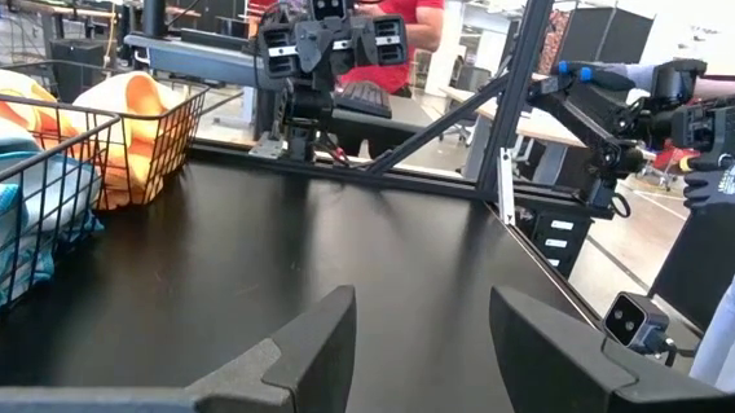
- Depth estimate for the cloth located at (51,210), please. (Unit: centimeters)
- 33.2 centimeters
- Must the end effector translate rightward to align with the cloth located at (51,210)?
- no
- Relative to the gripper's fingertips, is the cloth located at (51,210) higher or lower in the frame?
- higher
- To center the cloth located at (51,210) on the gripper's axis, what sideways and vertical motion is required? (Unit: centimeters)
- left 28.0 centimeters / down 4.4 centimeters
